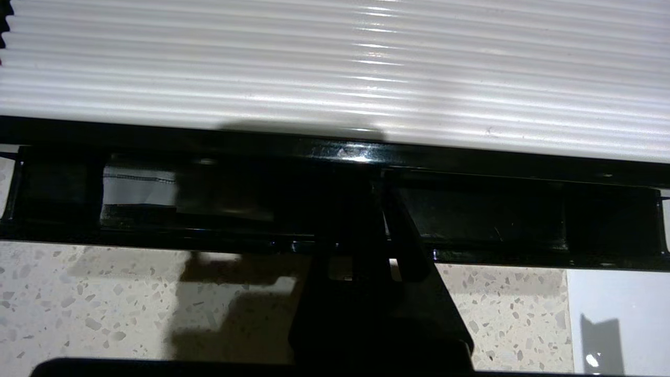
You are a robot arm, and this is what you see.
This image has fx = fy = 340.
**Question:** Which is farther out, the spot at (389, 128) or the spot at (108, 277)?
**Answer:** The spot at (108, 277)

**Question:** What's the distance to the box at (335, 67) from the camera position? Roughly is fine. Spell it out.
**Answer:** Nine centimetres

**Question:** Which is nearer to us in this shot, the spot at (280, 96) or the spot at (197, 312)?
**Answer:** The spot at (280, 96)

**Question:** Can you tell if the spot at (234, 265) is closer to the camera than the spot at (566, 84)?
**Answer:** Nope

